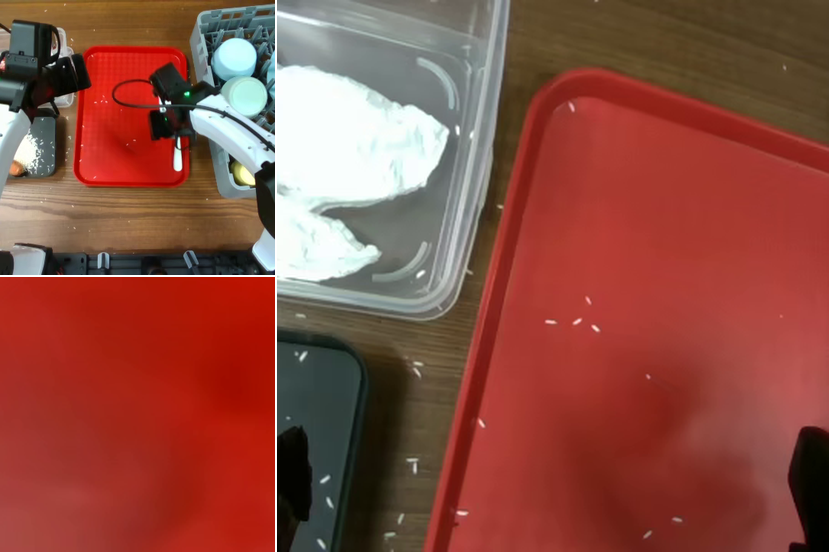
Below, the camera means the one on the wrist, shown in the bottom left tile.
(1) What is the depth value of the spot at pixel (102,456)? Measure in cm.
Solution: 14.7 cm
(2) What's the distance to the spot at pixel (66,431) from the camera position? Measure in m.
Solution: 0.147 m
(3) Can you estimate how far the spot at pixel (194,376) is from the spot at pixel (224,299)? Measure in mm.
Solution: 19 mm
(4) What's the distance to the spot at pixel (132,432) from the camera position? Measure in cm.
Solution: 14.3 cm
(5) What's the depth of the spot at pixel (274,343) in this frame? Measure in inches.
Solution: 5.1 in
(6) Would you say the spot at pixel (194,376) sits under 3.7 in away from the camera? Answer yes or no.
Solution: no
